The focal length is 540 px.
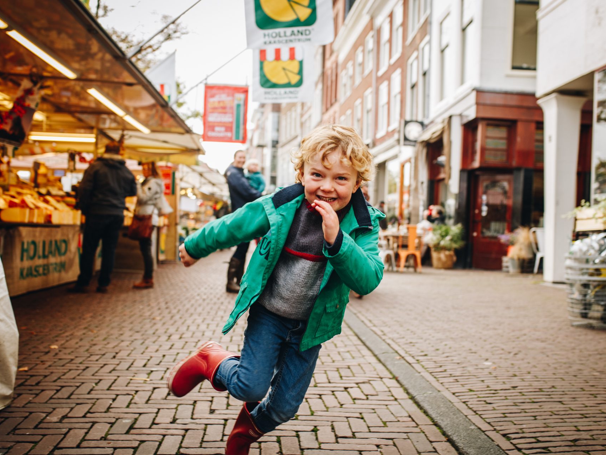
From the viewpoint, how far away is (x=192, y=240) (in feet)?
7.46

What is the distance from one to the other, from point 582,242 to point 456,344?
2233mm

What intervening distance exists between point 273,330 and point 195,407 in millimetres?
1211

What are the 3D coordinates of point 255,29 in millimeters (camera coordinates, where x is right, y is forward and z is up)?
(-546, 6195, 2271)

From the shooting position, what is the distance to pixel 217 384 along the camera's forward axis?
2.42 meters

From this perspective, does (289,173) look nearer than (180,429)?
No

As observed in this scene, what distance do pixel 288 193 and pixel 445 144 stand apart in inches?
534

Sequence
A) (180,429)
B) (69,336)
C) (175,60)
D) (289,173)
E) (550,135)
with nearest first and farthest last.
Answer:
(180,429) < (69,336) < (550,135) < (175,60) < (289,173)

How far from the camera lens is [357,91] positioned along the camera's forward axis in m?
27.5

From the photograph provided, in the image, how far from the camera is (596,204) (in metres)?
7.04

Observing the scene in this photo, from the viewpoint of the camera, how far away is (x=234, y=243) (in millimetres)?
2277

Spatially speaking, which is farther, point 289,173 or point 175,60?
point 289,173

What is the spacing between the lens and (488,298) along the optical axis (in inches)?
325

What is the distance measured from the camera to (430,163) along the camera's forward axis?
17.3 meters

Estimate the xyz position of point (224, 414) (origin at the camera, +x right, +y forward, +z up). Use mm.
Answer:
(-442, 3045, -1052)

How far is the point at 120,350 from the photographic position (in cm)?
432

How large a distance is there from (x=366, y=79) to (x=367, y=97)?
90cm

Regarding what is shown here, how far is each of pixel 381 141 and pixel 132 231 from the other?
16.6m

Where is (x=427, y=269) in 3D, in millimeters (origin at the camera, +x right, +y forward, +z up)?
(3261, 14087, -1089)

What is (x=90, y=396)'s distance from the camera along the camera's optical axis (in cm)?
323

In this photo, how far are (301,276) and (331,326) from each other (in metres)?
0.27

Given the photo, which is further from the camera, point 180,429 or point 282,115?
point 282,115

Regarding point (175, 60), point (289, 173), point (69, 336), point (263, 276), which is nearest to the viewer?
point (263, 276)
